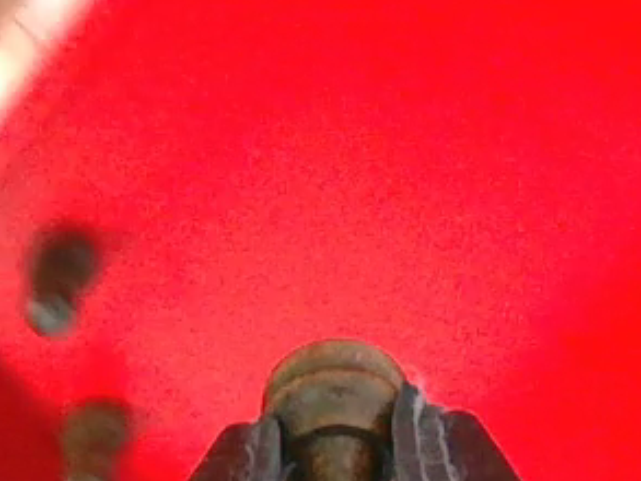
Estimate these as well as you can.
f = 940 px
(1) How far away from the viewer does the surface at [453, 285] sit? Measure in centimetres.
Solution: Approximately 23.0cm
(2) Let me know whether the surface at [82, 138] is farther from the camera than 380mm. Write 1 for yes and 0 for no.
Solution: 0
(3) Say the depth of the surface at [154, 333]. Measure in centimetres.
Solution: Approximately 22.3cm
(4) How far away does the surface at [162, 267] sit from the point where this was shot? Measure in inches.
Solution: Approximately 8.5in
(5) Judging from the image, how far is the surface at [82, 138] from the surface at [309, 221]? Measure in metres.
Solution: Approximately 0.054m
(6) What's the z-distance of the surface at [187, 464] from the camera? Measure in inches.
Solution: Approximately 9.4in
